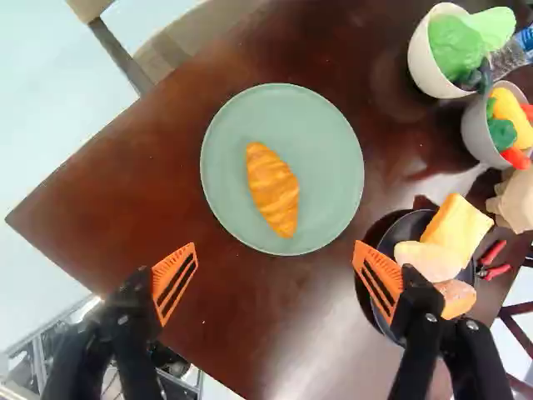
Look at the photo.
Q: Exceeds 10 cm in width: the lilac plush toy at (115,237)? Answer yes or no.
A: not found
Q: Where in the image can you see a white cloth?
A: no white cloth in this image
